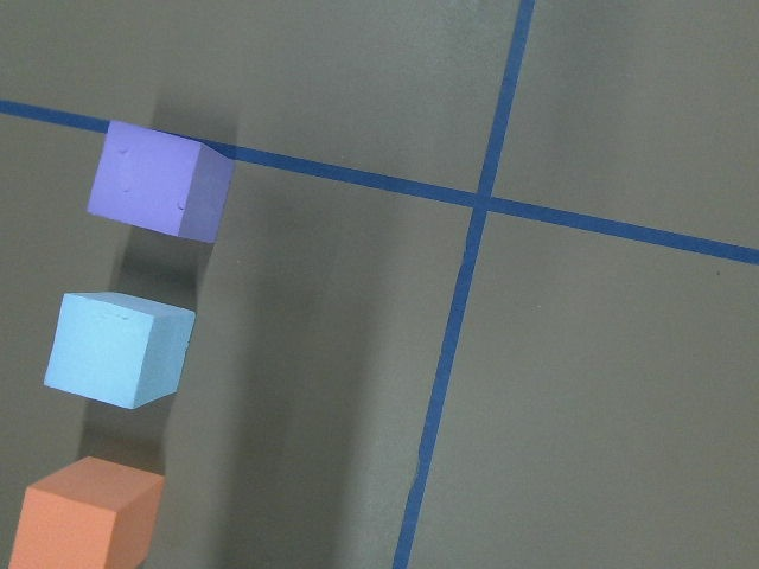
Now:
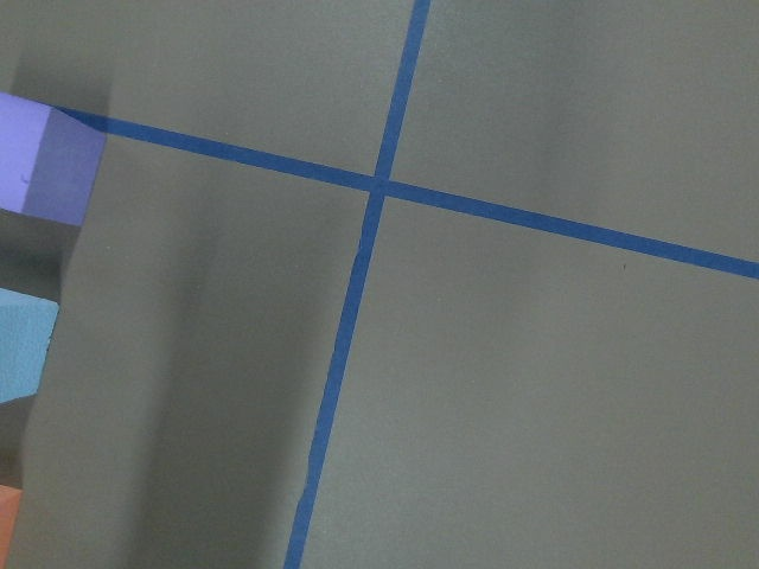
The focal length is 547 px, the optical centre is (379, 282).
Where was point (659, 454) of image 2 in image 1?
[753, 453]
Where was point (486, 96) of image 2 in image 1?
[582, 116]
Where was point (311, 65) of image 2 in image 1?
[417, 93]
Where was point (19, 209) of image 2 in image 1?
[176, 232]
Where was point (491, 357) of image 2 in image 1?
[589, 360]
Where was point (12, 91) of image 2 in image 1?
[153, 124]
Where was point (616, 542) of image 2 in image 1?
[710, 536]
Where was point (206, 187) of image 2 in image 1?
[324, 207]
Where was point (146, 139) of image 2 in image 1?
[270, 164]
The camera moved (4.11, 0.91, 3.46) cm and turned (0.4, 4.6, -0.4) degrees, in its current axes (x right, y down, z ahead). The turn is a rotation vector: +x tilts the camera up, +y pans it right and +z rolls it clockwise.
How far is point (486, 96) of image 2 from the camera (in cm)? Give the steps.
In image 1: (582, 116)
Lens distortion: small
With the camera's turn undone = (582, 116) rotated by (-0.4, -4.6, 0.4) degrees = (534, 126)
Shift in x = 534 - 486 = 48 px
Pixels from centre = 534 - 379 = 155 px
Depth = (focal length · move right - pixels from centre · move ahead) / shift = (547 · 4.11 - 155 · 3.46) / 48 = (2248.17 - 536.3) / 48 = 1711.87 / 48 = 35.7 cm
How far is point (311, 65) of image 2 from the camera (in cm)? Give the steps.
In image 1: (417, 93)
Lens distortion: small
With the camera's turn undone = (417, 93) rotated by (-0.4, -4.6, 0.4) degrees = (374, 98)
Shift in x = 374 - 311 = 63 px
Pixels from centre = 374 - 379 = -5 px
Depth = (focal length · move right - pixels from centre · move ahead) / shift = (547 · 4.11 - (-5) · 3.46) / 63 = (2248.17 - (-17.3)) / 63 = 2265.47 / 63 = 36.0 cm
